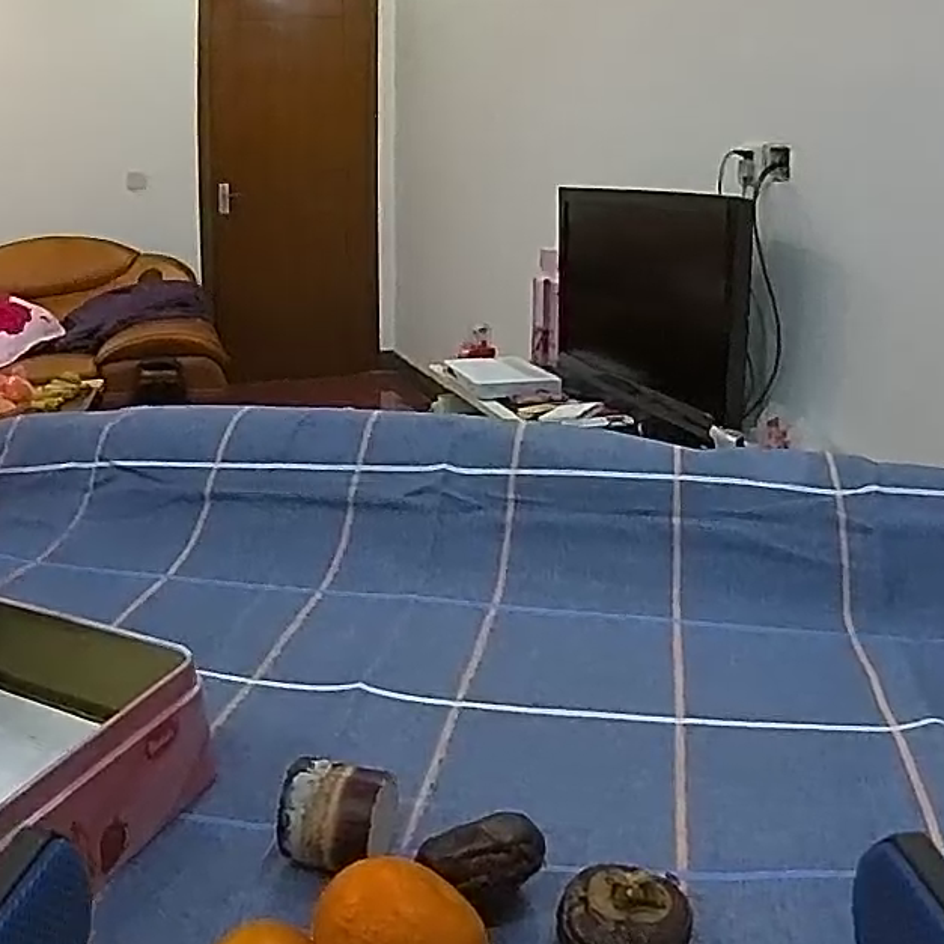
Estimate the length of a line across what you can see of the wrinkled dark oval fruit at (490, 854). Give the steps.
True span ≈ 2.6 cm
Opposite edges: (456, 825), (526, 884)
Span in pixels = √((526 − 456)² + (884 − 825)²) = 92 px
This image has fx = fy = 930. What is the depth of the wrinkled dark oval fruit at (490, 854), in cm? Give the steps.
Depth = focal length × true span / span in pixels = 930 × 2.6 / 92 = 26.3 cm
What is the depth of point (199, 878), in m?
0.268
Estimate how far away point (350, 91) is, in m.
4.056
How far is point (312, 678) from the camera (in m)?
0.388
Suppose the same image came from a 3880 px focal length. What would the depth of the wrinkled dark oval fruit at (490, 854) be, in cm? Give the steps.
Depth = focal length × true span / span in pixels = 3880 × 2.6 / 92 = 109.7 cm
